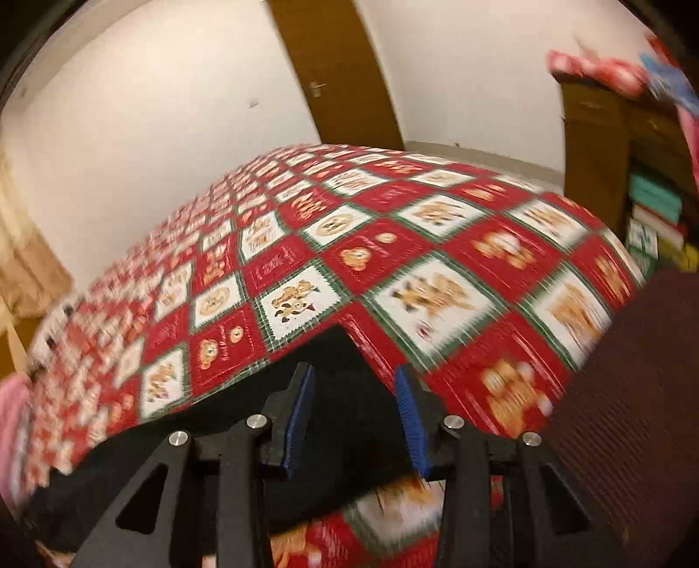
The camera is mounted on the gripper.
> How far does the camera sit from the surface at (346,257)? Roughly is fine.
I'd say 0.31 m.
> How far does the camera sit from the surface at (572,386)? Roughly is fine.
I'd say 0.14 m.
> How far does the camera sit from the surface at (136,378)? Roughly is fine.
I'd say 0.28 m.
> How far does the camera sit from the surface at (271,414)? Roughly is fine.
I'd say 0.08 m.
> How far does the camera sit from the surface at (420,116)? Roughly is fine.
I'd say 2.07 m.
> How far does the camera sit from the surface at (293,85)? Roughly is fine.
I'd say 1.76 m.
